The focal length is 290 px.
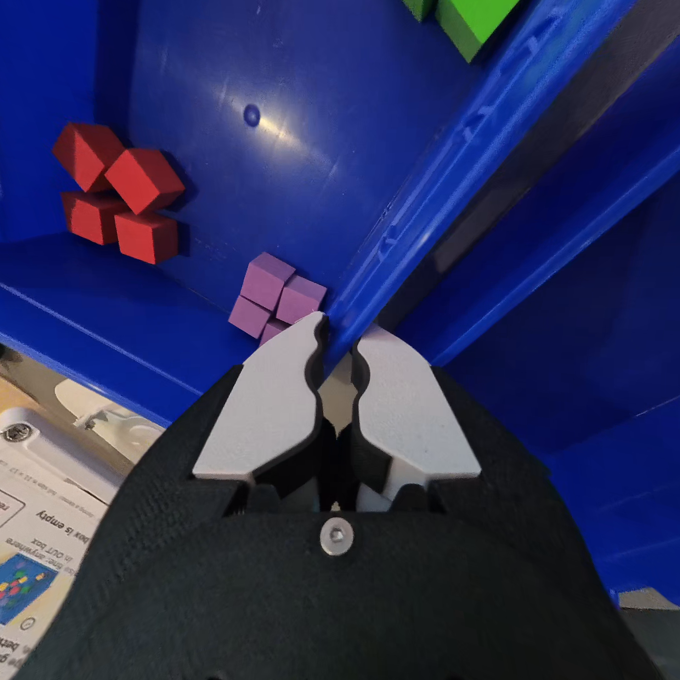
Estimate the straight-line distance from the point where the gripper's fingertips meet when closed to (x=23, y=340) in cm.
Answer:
17.3

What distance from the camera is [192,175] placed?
0.19 meters

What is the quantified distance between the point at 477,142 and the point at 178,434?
110 millimetres

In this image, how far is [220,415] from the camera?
77mm

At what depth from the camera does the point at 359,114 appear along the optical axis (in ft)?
0.50

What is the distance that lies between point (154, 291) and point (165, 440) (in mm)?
188

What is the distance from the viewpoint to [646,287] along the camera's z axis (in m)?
0.17

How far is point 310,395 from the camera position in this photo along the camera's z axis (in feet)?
0.27

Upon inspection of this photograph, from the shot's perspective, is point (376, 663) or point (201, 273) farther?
point (201, 273)

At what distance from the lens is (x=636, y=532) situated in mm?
184

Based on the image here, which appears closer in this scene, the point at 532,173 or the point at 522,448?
the point at 522,448

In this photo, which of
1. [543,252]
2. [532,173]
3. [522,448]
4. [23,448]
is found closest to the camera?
[522,448]

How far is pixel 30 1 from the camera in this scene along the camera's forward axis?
0.426ft

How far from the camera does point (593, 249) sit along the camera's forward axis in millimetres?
164

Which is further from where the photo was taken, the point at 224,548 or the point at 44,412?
the point at 44,412

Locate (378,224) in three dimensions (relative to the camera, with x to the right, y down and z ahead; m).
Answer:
(0.024, -0.071, 0.175)

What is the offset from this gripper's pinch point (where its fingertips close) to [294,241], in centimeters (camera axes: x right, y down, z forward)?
(-3.0, -5.8, 5.2)

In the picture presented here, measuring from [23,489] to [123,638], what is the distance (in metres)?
0.24

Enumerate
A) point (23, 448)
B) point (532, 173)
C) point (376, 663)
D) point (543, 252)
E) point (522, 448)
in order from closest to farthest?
point (376, 663) → point (522, 448) → point (543, 252) → point (532, 173) → point (23, 448)

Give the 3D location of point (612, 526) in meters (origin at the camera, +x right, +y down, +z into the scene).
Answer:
(0.187, 0.128, 0.196)

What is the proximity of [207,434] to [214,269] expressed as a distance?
18.1 centimetres

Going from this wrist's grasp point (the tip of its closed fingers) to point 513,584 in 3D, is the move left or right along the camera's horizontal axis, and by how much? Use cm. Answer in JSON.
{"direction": "right", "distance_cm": 2.7}

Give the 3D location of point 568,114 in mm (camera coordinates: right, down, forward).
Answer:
(107, -105, 133)

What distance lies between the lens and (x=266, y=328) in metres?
0.21

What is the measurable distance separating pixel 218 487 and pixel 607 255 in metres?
0.22

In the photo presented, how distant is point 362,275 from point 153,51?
0.18m

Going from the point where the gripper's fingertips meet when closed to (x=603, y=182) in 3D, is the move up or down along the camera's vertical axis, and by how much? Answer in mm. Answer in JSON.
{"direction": "up", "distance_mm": 43}
